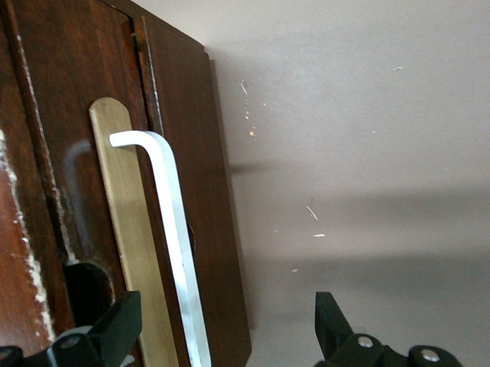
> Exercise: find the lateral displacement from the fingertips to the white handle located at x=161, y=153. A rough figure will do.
0.03 meters left
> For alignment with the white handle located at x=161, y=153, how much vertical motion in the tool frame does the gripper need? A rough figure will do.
0.08 meters up
